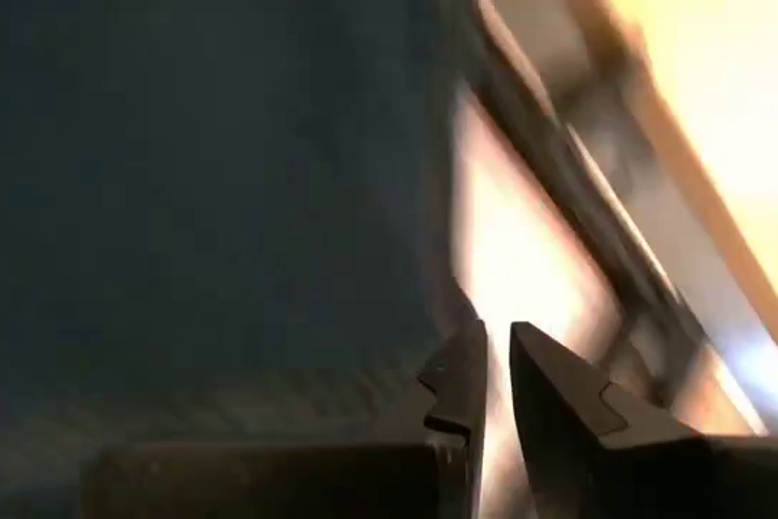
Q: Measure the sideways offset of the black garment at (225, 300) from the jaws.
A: About 9.5cm to the left.
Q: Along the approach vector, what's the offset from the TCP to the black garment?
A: I'd say 6.3cm.
